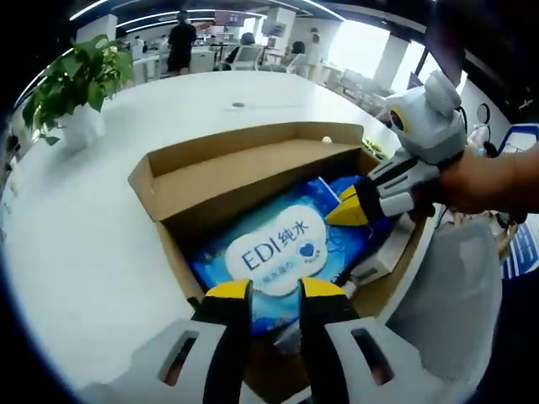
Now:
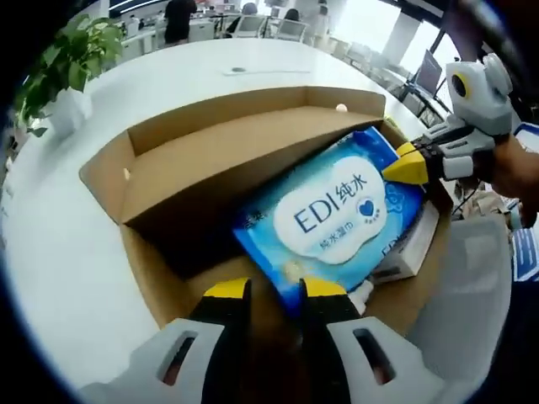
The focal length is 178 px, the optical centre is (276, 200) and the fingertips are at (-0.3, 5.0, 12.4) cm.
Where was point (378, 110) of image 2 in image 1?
[357, 140]
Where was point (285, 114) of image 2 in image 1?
[278, 148]
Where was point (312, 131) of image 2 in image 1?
[297, 162]
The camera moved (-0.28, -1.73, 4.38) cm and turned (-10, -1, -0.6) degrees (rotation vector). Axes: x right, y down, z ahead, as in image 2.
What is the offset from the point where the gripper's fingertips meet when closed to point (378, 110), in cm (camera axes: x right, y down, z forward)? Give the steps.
Same point in image 1: (357, 140)
Lens distortion: too large to triangulate
Depth ≈ 19.7 cm
Right of the camera ≈ 14.4 cm
Down from the camera ≈ -12.6 cm
Offset = (right, down, depth) − fingertips = (14.4, -12.6, 19.7) − (-0.3, 5.0, 12.4) = (14.7, -17.6, 7.3) cm
If I closed now, would that point be between the fingertips? no
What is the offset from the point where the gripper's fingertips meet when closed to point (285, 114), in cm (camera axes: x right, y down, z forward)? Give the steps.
Same point in image 1: (278, 148)
Lens distortion: small
Corrected for the turn = (278, 148) rotated by (10, 1, 0.6) degrees = (282, 112)
Disparity in x = 282 − 285 = -3 px, too small to triangulate
Depth ≈ 22.1 cm
Right of the camera ≈ 1.3 cm
Down from the camera ≈ -11.6 cm
Offset = (right, down, depth) − fingertips = (1.3, -11.6, 22.1) − (-0.3, 5.0, 12.4) = (1.6, -16.6, 9.7) cm
If I closed now, would that point be between the fingertips? no
